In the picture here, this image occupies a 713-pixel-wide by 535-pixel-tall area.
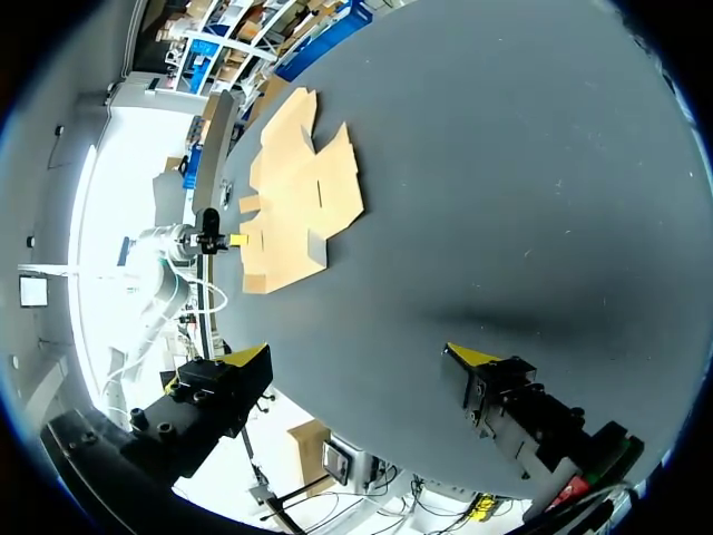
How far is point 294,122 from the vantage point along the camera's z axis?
383 millimetres

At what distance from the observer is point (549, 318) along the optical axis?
12.9cm

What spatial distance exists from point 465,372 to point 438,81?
271 millimetres

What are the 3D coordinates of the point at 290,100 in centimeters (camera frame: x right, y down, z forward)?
(-15.0, -36.3, 40.1)

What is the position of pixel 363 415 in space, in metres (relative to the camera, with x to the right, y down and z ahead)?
(0.006, 0.182, 0.251)

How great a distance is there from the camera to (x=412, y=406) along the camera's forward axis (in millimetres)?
207

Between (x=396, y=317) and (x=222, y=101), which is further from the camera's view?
(x=222, y=101)

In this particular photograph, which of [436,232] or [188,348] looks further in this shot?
[188,348]

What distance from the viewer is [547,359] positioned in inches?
4.98

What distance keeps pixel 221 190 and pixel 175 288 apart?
425mm

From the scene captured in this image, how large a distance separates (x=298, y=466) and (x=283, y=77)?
3.194 metres

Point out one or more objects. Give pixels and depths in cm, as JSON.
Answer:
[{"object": "box", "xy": [295, 184], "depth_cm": 36.1}]

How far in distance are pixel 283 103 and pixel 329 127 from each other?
0.866 ft

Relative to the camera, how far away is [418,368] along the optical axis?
20.6cm

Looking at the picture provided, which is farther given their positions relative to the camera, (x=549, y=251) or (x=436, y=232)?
(x=436, y=232)

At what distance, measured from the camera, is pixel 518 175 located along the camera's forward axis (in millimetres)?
146

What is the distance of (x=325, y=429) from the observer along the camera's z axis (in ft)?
3.613

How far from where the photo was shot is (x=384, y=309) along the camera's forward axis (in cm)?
23.6
